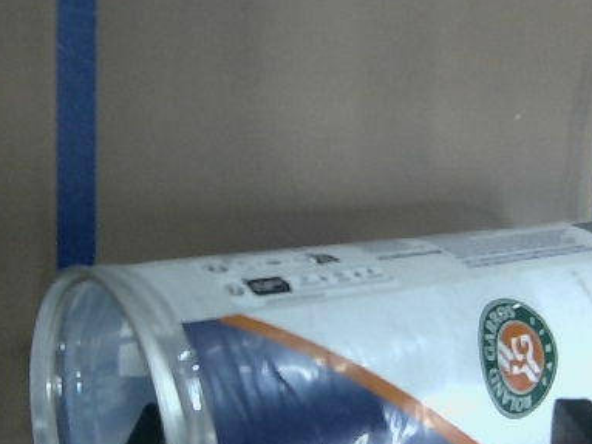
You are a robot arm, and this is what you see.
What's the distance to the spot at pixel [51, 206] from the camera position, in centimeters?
18.2 cm.
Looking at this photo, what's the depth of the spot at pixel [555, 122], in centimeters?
30.7 cm from the camera.
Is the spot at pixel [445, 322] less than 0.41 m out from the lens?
Yes.
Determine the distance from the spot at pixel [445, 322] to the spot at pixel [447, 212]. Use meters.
Just about 0.104 m.
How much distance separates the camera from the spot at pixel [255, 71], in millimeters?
Roughly 215 mm from the viewpoint.
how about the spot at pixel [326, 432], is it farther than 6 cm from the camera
Yes.
